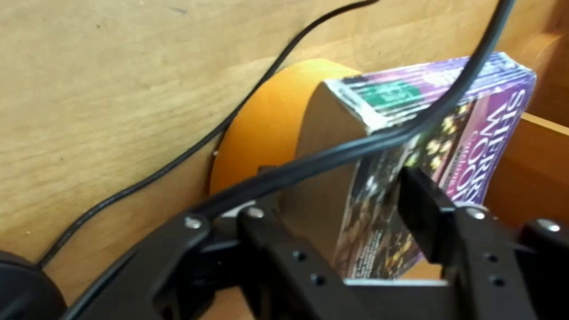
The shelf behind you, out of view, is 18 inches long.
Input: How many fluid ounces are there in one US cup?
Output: 8 fluid ounces
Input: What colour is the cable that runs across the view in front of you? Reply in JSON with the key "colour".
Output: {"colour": "black"}
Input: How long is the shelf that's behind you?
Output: 18 inches
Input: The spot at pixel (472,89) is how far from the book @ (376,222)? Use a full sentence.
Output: The Euclidean distance from the book @ (376,222) to the spot at pixel (472,89) measures 7.4 cm.
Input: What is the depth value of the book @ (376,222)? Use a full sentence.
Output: The book @ (376,222) is at a depth of 16.2 cm.
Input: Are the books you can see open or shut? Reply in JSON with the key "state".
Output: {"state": "shut"}
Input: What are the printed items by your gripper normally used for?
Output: Reading
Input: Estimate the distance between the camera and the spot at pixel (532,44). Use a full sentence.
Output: From where the picture was taken, the spot at pixel (532,44) is about 44.4 cm away.
